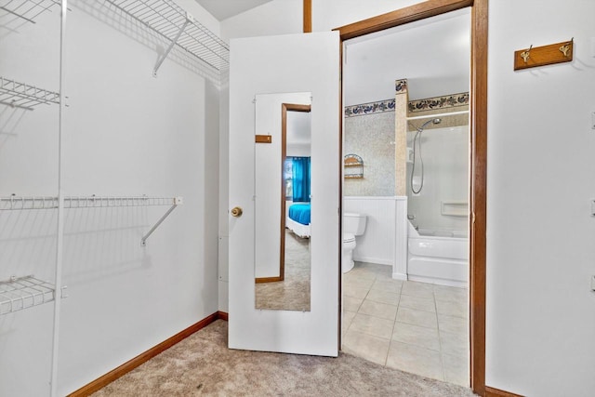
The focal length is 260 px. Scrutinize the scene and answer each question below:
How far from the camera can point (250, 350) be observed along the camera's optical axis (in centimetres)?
166

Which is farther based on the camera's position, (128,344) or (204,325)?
(204,325)

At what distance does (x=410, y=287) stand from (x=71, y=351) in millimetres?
2879

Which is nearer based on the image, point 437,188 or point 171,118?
point 171,118

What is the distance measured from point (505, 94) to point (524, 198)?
519 millimetres

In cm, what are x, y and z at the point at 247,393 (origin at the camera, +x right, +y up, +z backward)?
(-25, -99, -130)

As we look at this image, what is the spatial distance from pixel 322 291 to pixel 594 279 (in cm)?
125

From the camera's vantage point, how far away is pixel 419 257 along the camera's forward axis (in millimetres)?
3080

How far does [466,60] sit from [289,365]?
11.4 ft

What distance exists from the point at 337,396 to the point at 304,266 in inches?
26.8

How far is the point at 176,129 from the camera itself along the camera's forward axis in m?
1.76

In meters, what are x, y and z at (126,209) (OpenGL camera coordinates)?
(-0.98, -0.06, -1.47)

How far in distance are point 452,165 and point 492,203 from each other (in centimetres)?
289

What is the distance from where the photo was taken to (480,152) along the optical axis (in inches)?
51.8

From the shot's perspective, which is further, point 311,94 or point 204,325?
point 204,325

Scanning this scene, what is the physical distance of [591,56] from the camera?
3.63 ft

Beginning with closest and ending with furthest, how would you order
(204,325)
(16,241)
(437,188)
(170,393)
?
(16,241), (170,393), (204,325), (437,188)

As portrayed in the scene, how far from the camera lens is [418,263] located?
3074mm

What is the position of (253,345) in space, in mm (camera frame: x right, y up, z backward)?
(-286, -952, -1662)

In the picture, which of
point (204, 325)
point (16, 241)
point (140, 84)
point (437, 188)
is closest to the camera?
point (16, 241)

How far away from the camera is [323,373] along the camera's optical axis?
57.6 inches

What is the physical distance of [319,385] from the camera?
1367 mm

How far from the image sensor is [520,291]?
1.23 metres
